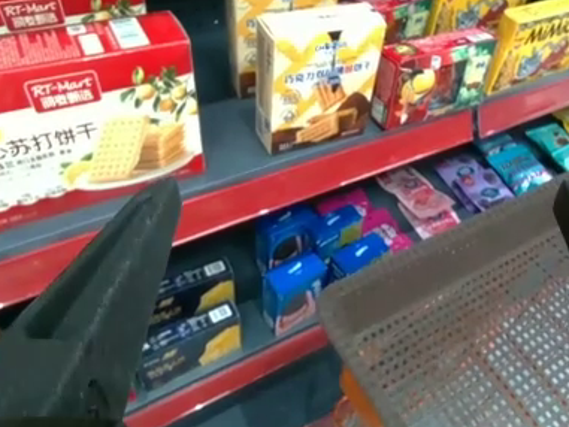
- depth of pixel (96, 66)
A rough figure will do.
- 39 cm
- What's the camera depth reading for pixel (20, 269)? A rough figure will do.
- 45 cm
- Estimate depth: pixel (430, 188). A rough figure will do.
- 107 cm
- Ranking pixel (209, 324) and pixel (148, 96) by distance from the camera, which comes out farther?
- Pixel (209, 324)
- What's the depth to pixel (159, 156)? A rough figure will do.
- 48 cm
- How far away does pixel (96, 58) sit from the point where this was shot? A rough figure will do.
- 38 cm
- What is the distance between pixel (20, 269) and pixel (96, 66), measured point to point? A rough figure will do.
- 19 cm
